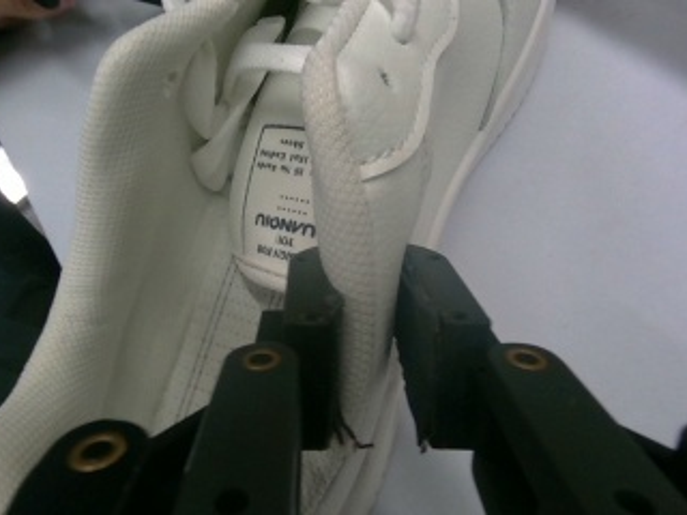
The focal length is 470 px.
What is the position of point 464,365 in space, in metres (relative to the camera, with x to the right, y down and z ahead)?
(0.019, 0.017, 0.074)

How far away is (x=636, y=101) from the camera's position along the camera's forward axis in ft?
0.561

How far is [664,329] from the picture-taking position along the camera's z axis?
0.146 m

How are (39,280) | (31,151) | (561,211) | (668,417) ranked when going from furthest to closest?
(39,280) > (31,151) > (561,211) > (668,417)

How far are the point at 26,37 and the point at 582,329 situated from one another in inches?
13.27

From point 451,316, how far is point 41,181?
0.776 feet

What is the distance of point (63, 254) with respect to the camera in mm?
212

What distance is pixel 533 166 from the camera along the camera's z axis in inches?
6.79

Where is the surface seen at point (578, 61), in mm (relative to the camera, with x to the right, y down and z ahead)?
(90, -75, 182)

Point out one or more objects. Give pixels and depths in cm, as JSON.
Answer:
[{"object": "padded collar wall", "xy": [355, 215], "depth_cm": 8.6}]

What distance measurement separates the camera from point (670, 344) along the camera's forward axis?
0.472ft

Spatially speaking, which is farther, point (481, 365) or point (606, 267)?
point (606, 267)

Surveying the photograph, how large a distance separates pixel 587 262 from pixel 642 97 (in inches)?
2.62

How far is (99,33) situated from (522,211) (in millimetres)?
249

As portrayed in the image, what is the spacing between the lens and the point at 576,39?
185 millimetres

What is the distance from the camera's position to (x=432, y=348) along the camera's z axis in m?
0.075

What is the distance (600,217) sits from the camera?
0.161 m

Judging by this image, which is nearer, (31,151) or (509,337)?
(509,337)
